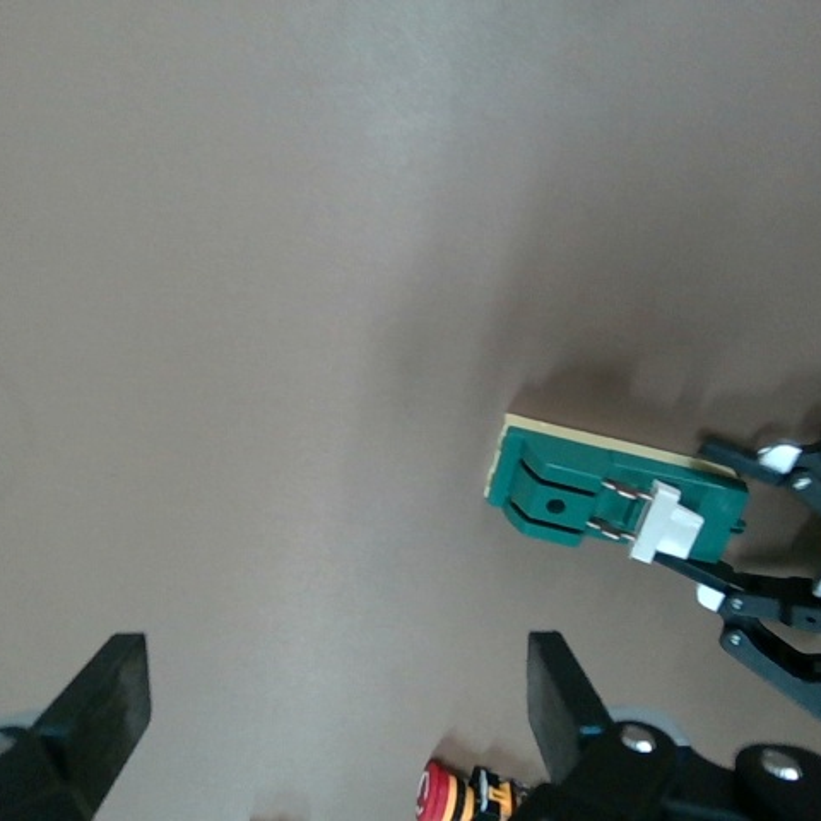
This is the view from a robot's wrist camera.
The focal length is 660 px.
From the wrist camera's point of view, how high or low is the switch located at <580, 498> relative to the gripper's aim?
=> Go 0.4 centimetres up.
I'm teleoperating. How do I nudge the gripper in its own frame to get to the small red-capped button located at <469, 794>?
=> It's 7.4 centimetres right, 22.6 centimetres down and 25.1 centimetres forward.
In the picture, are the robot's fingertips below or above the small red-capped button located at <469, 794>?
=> In the picture, the robot's fingertips are above the small red-capped button located at <469, 794>.
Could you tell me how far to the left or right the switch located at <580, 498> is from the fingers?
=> About 10.5 centimetres right, I think.
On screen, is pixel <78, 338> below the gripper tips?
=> No.
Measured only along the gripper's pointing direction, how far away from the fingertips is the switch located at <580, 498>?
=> Approx. 14.3 centimetres.
